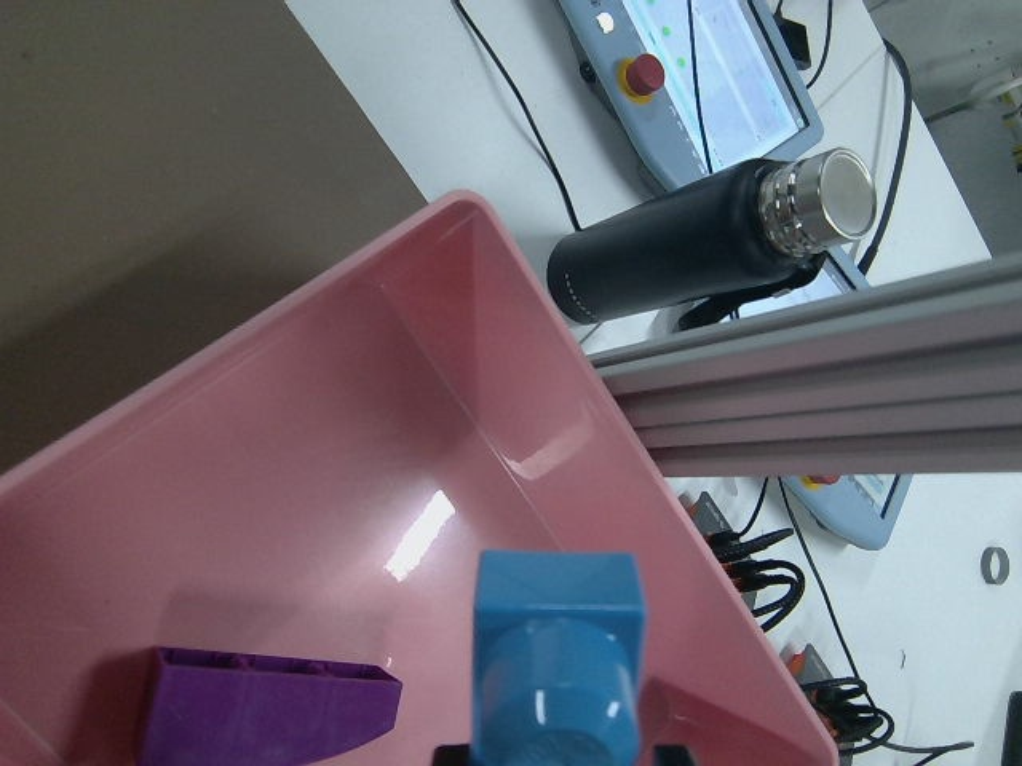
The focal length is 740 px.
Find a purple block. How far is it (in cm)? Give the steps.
Pixel: (272, 702)
Endpoints: (147, 705), (394, 725)
Apparent size = √((394 − 147)² + (725 − 705)²) = 248 px
Physical size ≈ 9.6 cm
Depth = focal length × physical size / apparent size = 740 × 9.6 / 248 = 28.6 cm
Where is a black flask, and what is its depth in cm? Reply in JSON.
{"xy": [703, 262], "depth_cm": 43.2}
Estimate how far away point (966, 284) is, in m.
0.215
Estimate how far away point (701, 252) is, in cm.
42.9
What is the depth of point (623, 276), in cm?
48.7
